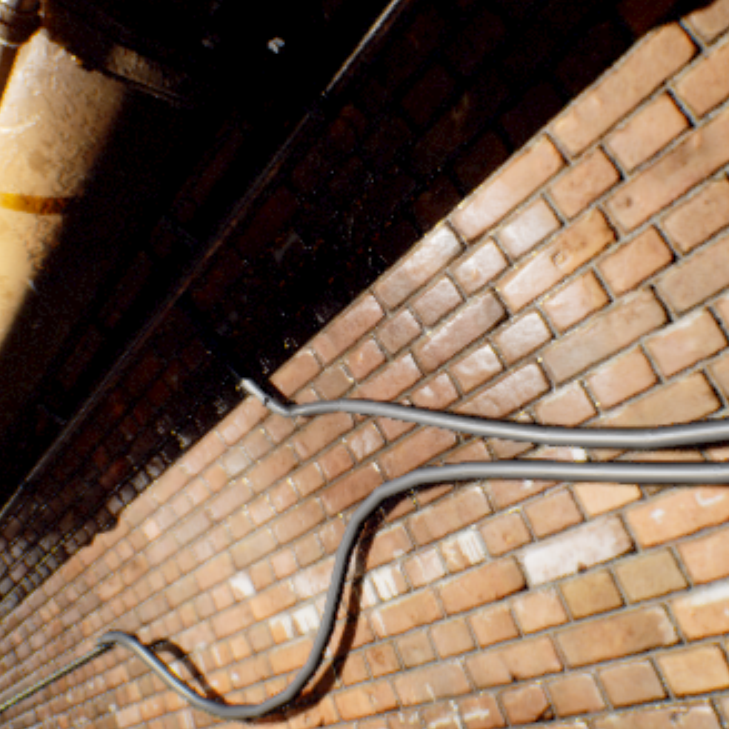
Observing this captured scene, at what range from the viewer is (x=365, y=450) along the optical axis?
79.8 inches

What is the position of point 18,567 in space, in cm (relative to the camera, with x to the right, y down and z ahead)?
(-190, 111, 414)

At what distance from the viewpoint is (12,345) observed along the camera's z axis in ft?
5.77

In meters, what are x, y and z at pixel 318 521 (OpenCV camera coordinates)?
(-0.13, 0.48, 2.25)

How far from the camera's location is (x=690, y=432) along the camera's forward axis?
4.13 ft

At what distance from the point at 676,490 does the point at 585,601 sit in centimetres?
35

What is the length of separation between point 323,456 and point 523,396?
29.8 inches

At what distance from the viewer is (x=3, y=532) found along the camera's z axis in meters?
4.03

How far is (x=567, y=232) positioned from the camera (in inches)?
56.8

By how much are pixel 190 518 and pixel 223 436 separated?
50cm

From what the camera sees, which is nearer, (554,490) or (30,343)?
(554,490)

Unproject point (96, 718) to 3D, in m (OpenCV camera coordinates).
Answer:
(-1.37, 1.81, 3.87)

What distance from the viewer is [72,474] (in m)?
3.28

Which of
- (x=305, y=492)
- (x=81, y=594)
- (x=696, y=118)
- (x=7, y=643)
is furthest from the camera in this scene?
(x=7, y=643)

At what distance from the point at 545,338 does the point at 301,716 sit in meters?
1.63

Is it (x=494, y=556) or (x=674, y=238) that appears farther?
(x=494, y=556)

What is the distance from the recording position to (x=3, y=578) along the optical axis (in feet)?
14.3

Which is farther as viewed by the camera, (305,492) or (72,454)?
(72,454)

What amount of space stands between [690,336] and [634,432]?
0.69ft

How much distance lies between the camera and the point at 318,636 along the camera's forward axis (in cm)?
217

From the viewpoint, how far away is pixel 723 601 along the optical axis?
1342 mm

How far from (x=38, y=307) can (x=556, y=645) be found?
140cm

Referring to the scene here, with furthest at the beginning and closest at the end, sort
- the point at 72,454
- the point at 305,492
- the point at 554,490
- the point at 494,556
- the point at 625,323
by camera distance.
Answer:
the point at 72,454, the point at 305,492, the point at 494,556, the point at 554,490, the point at 625,323
